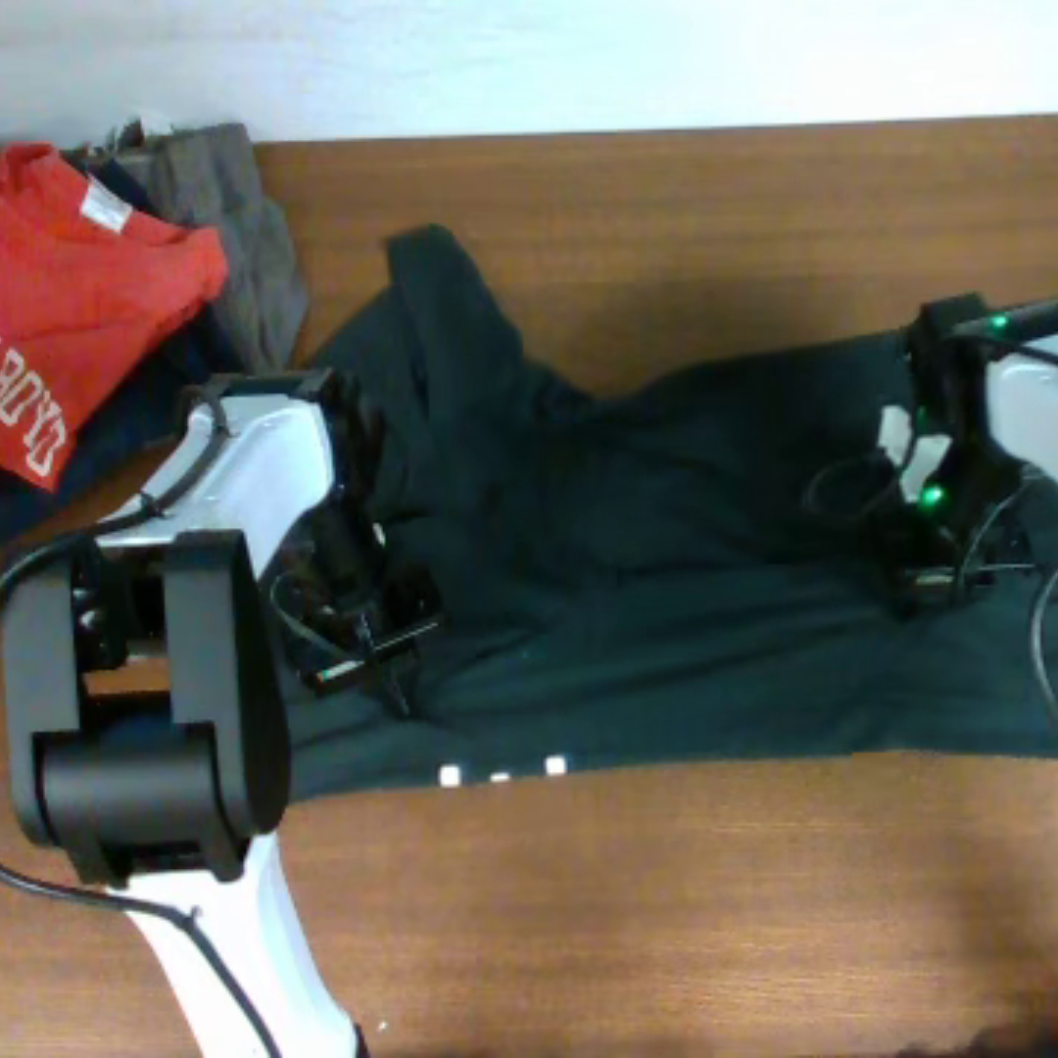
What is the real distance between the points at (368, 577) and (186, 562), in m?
0.28
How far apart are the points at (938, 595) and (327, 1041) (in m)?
0.45
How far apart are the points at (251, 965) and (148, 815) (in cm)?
10.6
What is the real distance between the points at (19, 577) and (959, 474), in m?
0.51
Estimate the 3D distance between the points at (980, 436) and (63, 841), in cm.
50.4
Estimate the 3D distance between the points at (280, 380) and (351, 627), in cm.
16.9
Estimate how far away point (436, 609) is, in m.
0.85
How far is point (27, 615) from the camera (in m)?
0.52
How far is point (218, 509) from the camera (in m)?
0.57
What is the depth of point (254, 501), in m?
0.61
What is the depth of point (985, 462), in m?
0.79
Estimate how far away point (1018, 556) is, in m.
0.87
